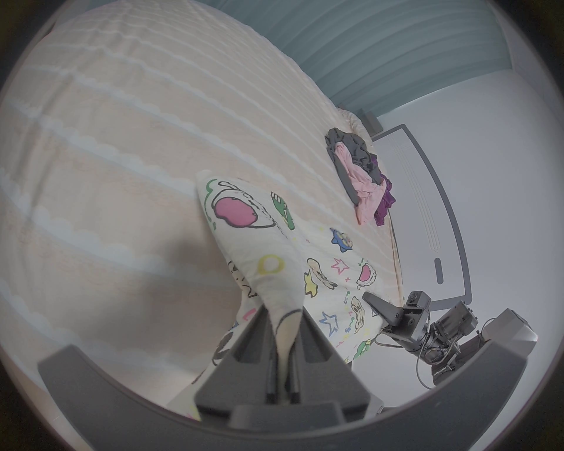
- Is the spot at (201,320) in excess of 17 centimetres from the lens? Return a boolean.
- false
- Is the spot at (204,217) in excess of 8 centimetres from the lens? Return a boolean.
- true
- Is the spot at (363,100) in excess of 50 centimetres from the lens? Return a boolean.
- true
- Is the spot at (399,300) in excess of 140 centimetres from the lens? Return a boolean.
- false
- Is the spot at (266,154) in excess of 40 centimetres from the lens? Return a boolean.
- false
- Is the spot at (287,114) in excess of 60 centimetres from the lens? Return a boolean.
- false
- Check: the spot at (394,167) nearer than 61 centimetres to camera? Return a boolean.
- false
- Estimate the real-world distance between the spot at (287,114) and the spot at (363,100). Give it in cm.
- 153.5 centimetres
